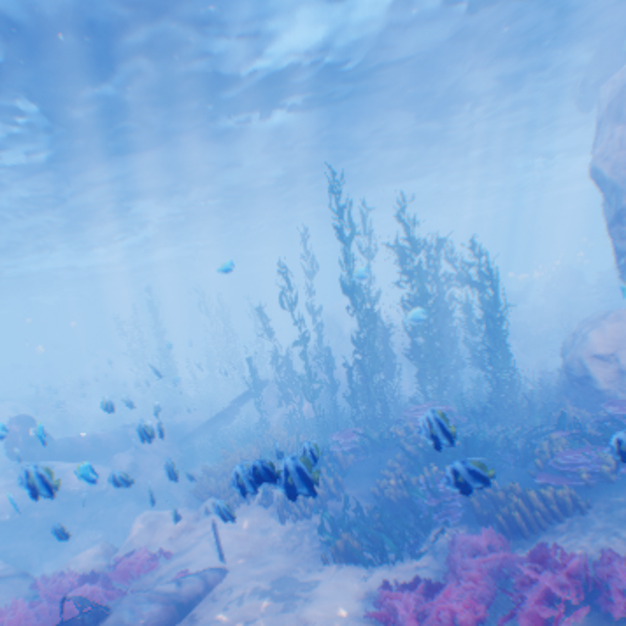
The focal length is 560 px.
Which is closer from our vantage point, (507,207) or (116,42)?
(116,42)

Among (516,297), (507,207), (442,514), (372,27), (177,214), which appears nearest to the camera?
(442,514)

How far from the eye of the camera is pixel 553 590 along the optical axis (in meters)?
7.21

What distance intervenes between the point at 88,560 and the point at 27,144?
14.6 metres

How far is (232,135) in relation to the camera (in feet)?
79.6

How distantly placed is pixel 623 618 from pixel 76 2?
51.3 feet

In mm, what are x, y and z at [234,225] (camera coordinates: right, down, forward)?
(-5974, -6194, 43624)

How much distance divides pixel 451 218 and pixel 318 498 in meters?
59.8

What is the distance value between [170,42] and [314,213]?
30.1 metres

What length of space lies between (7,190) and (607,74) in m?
24.3

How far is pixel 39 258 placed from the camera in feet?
131

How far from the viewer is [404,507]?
12139 mm

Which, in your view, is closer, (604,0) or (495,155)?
(604,0)

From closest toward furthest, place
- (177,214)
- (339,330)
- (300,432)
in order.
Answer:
(300,432) < (177,214) < (339,330)

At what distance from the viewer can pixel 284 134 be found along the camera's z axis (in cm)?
2552

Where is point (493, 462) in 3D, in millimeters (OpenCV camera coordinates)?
(4143, 3487, 12579)

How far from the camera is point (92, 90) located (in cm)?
1767

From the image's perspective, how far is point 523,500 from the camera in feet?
33.7

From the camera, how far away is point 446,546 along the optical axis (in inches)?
406

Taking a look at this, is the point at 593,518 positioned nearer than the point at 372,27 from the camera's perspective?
Yes

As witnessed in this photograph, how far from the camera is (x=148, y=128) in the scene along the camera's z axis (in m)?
21.5

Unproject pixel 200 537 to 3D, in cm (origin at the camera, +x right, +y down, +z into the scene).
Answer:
(-280, 563, 1322)

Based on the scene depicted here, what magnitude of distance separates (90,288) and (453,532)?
58409 millimetres
